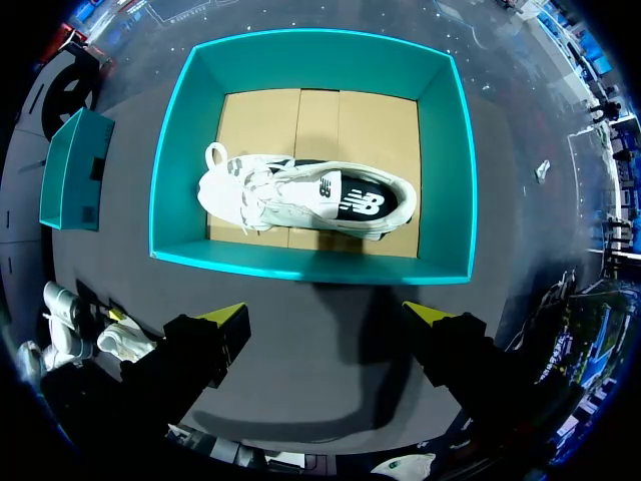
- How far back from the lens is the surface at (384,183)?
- 25.2 centimeters.
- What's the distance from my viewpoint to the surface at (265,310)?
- 32.8 centimeters.
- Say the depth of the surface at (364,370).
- 33.5 centimeters.
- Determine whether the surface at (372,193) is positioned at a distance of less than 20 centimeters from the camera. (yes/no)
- No.
